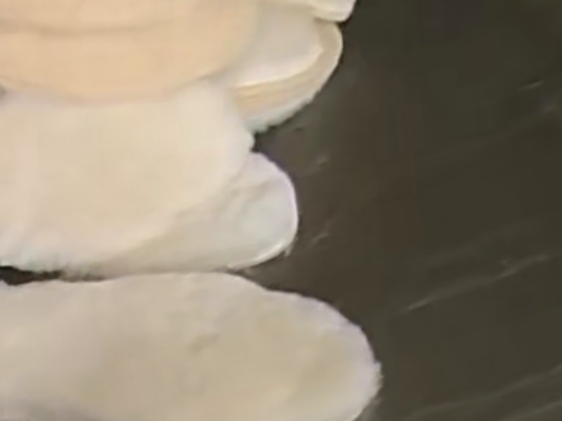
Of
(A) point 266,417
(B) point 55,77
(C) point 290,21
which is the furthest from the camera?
(C) point 290,21

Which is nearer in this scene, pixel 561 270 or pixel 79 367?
pixel 79 367

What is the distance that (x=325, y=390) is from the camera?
0.428 meters

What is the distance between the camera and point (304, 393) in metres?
0.428

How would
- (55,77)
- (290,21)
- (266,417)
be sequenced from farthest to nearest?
1. (290,21)
2. (55,77)
3. (266,417)

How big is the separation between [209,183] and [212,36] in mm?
77

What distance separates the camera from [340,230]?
523 mm

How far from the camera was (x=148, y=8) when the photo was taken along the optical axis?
1.538 ft

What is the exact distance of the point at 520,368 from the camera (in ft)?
1.501

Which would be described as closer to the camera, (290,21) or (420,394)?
(420,394)

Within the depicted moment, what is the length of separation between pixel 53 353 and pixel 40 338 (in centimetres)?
1.3

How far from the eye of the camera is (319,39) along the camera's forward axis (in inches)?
22.59

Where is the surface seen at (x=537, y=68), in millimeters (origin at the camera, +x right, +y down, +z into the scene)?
(157, -87, 581)

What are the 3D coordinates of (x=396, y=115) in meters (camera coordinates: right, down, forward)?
(0.071, -0.058, 0.579)

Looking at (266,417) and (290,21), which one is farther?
(290,21)

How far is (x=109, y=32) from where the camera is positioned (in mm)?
468

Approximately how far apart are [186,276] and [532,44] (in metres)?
0.273

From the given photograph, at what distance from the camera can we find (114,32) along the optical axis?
46.9cm

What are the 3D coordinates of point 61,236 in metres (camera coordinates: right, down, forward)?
(-0.115, 0.014, 0.489)

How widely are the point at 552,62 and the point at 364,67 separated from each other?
0.116 meters

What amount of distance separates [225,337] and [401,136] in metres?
0.186

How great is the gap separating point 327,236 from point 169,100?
11.3cm

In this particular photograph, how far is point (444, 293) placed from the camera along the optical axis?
0.490 m
